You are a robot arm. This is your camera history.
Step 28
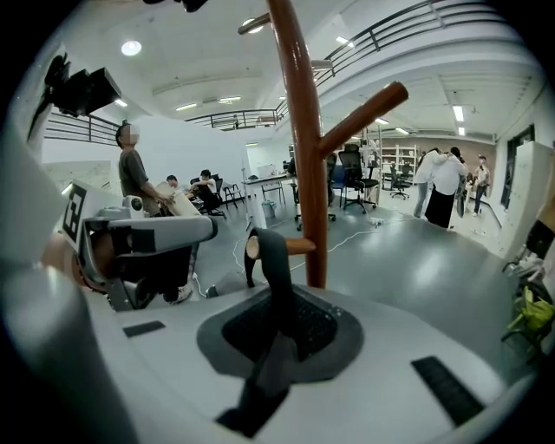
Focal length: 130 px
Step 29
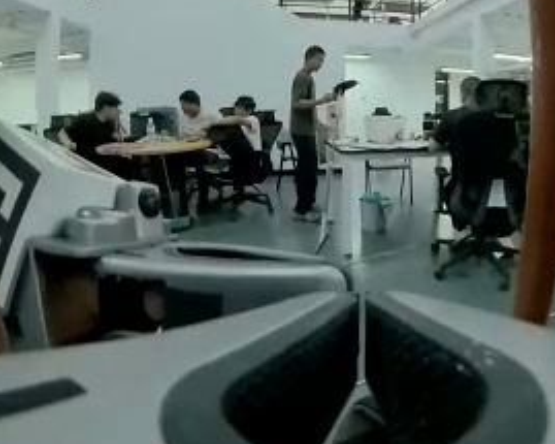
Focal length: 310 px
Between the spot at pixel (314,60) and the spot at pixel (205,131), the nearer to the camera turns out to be the spot at pixel (314,60).
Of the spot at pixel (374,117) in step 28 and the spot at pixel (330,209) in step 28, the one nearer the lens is the spot at pixel (374,117) in step 28.
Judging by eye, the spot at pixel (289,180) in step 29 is 169.2 inches from the camera.
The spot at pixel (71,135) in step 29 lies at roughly 97.5 inches from the camera.
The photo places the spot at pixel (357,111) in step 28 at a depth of 4.3 inches.
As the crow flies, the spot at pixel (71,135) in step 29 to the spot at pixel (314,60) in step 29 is 89.4 inches.
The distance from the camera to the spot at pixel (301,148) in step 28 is 5.7 inches.
